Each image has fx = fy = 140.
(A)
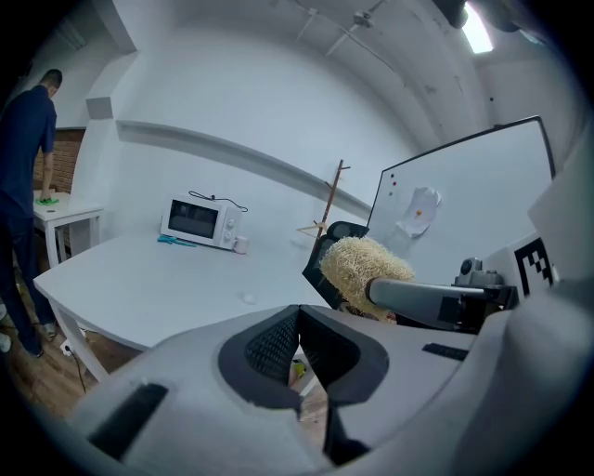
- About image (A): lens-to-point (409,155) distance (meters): 1.76
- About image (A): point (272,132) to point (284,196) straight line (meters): 0.58
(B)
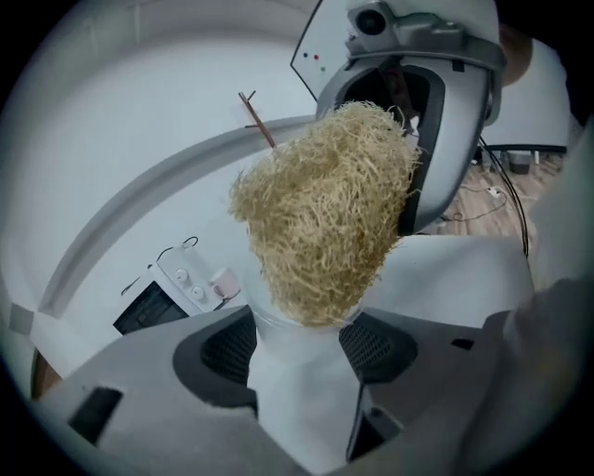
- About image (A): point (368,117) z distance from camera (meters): 1.33
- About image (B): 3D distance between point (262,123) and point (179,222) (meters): 0.83
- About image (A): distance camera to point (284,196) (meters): 1.31
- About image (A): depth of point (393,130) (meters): 1.52
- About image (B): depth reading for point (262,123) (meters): 0.78
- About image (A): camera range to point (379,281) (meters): 0.11
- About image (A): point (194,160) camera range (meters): 0.95
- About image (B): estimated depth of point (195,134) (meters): 0.62
